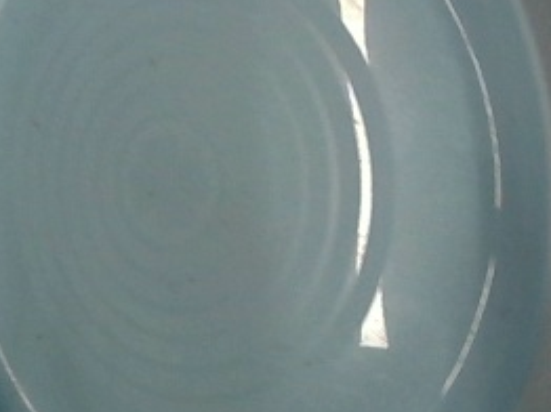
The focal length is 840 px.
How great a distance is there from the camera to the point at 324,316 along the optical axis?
0.176 m

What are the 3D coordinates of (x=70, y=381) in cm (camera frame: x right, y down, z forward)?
(-5.3, 4.5, 21.5)

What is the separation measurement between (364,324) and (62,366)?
0.087m

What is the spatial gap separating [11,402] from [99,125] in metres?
0.079

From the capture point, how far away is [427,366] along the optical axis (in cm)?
16.6

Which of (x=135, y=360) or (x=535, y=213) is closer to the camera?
(x=535, y=213)

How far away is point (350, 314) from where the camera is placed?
17.4cm

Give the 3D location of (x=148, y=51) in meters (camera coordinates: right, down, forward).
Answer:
(-0.031, -0.038, 0.201)

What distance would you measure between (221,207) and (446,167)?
5.2 centimetres

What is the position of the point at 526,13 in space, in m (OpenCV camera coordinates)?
(0.045, -0.035, 0.153)

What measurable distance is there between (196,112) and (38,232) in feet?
0.195

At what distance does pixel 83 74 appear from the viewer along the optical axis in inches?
8.37

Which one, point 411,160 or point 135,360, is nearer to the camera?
point 411,160

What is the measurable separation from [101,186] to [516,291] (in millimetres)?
102

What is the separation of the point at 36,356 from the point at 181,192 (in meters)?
0.066

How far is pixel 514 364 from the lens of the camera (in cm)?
15.6

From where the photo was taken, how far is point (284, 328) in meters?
0.181

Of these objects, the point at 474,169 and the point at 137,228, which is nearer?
the point at 474,169

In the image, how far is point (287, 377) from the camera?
181 mm

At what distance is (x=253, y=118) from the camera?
185mm

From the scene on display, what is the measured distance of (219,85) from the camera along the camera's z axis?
19.0cm
